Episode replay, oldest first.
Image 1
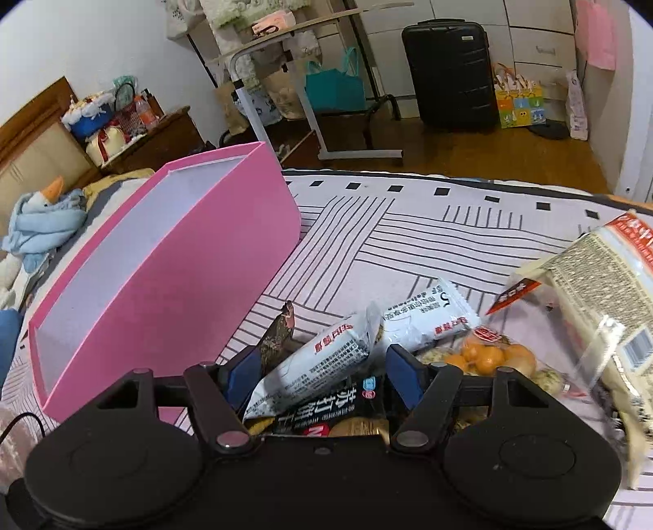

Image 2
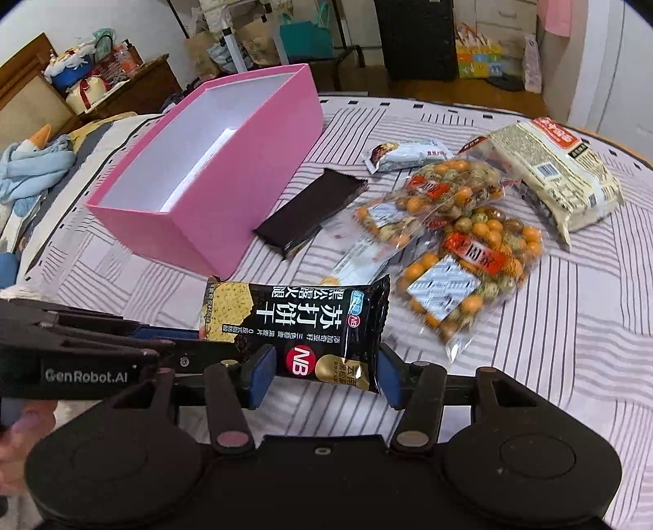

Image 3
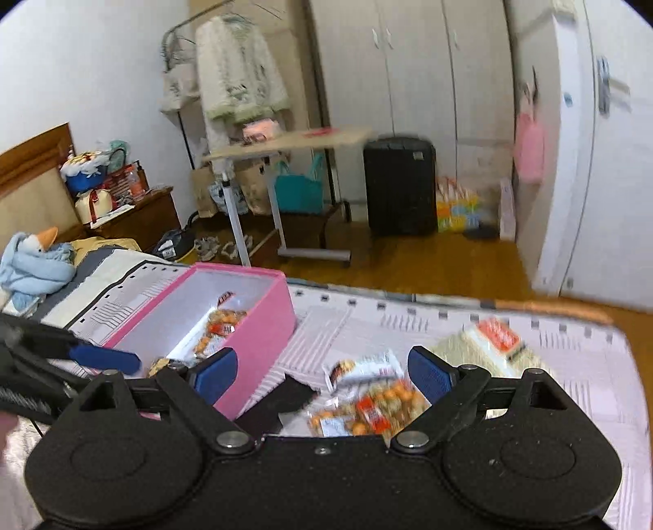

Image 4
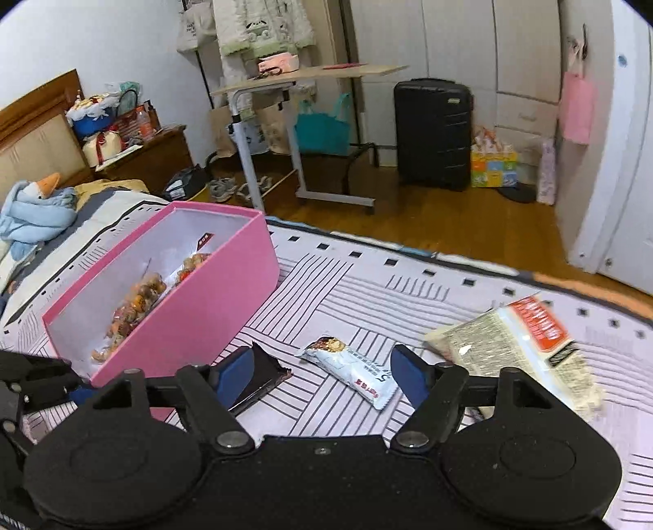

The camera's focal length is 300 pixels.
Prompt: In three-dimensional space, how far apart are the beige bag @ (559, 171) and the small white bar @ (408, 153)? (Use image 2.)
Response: Approximately 17.4 centimetres.

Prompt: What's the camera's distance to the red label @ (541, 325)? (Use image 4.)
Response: Around 24.0 centimetres.

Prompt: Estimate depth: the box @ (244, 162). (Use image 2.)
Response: That's 28.3 centimetres.

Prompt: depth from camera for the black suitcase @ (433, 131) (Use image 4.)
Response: It's roughly 119.5 centimetres from the lens.

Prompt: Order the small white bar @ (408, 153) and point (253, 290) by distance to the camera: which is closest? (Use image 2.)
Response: The closer one is point (253, 290).

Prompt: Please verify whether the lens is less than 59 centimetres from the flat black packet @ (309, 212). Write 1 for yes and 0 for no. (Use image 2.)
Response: 1

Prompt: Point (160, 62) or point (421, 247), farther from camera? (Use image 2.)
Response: Looks like point (160, 62).

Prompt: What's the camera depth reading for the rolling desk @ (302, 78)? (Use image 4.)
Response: 70.1 centimetres, roughly.

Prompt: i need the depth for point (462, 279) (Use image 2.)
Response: Its depth is about 22.7 centimetres.

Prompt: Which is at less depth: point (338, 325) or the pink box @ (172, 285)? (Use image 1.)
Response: It's point (338, 325).

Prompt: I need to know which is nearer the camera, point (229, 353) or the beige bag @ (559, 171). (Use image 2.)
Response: Closer: point (229, 353)

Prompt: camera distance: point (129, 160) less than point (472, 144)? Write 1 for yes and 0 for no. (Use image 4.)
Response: 1

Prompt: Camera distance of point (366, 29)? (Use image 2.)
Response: Around 119.1 centimetres.

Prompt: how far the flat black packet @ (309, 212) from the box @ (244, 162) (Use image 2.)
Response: roughly 8.6 centimetres

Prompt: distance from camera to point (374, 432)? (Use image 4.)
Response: Around 24.5 centimetres.

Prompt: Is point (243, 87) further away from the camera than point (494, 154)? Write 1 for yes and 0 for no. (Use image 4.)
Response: 0

